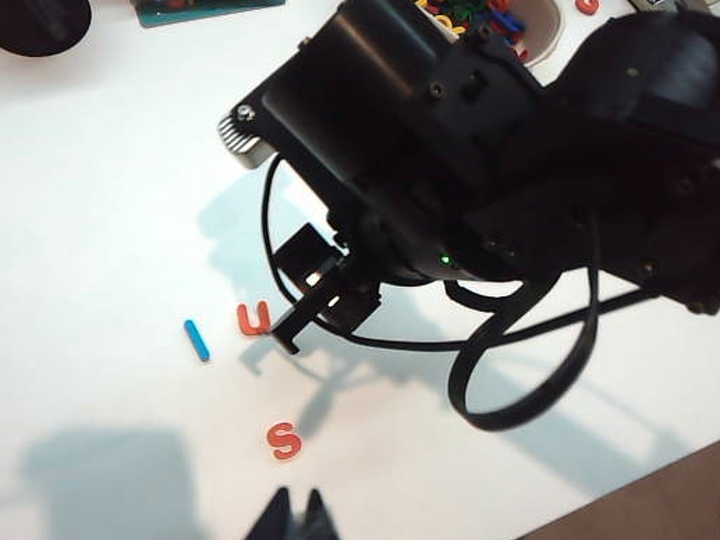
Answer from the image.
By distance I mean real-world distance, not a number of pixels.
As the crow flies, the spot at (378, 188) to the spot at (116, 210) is 31.3 centimetres.
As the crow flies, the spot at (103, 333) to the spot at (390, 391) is 20.3 centimetres.
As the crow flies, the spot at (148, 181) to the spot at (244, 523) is 25.5 centimetres.
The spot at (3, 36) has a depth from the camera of 48.9 centimetres.
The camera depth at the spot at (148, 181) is 47.9 centimetres.
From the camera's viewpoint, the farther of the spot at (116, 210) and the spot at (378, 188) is the spot at (116, 210).
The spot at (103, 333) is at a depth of 43.2 centimetres.
